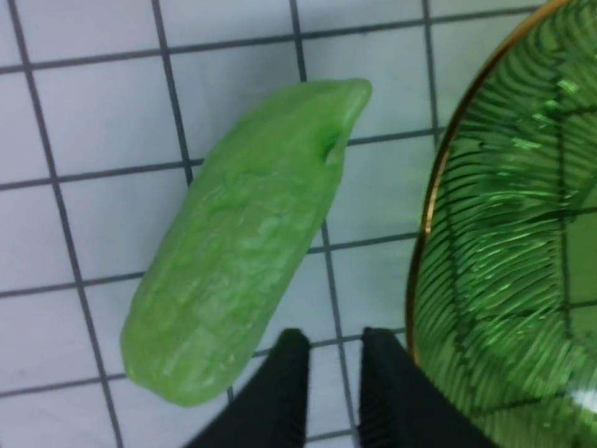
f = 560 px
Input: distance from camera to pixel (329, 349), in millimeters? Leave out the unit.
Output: 226
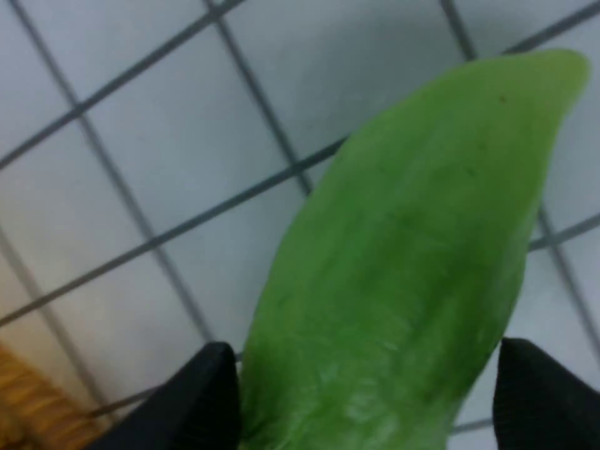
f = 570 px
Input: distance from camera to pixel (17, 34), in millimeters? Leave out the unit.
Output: 158
